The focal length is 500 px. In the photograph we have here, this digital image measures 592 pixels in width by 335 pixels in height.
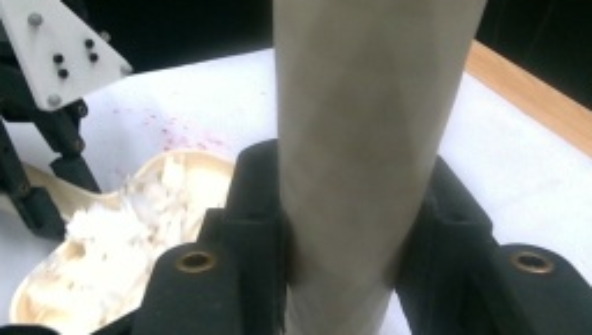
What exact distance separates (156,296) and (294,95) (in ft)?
0.10

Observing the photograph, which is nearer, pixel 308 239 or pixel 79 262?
pixel 308 239

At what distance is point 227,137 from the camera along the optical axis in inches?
15.95

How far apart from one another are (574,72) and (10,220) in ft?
5.26

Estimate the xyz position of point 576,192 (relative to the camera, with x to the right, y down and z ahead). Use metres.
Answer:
(0.215, 0.019, 0.384)

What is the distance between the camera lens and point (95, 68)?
9.78 inches

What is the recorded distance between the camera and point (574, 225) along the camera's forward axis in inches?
14.09

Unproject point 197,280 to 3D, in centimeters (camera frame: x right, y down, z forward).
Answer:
(-1.3, 1.5, 6.7)

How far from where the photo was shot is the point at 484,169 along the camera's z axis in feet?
1.31

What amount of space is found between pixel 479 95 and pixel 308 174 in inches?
17.71

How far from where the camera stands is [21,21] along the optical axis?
0.21 metres

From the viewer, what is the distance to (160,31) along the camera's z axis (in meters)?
0.72

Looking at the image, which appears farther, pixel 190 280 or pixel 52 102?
pixel 52 102

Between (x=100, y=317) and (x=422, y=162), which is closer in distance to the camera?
(x=422, y=162)

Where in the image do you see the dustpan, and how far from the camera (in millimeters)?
(116, 248), 300 millimeters

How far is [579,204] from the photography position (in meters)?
0.38

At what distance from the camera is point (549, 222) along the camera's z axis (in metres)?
0.36

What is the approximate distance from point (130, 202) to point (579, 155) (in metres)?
0.36
